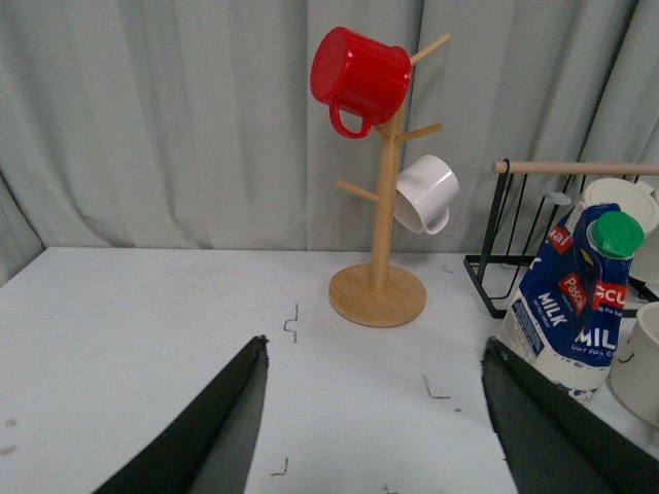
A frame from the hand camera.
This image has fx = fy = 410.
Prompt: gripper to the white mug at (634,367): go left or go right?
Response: right

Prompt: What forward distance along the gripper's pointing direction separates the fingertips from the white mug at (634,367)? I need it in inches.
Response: 7.7 inches

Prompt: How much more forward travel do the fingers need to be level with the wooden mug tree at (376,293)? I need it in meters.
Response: 0.348 meters

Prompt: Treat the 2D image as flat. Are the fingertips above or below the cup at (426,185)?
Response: below

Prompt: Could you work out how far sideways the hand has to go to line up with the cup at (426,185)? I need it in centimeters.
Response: right 10.0 centimeters

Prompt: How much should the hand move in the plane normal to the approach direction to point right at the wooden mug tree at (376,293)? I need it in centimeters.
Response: right 5.1 centimeters / down 23.5 centimeters

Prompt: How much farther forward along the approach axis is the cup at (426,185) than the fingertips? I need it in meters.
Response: 0.357 meters

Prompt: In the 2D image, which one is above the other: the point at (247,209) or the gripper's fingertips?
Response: the point at (247,209)

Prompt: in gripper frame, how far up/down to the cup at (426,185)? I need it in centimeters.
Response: down 9.4 centimeters

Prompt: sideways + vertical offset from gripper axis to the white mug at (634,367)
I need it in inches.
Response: right 10.8 inches / down 8.3 inches

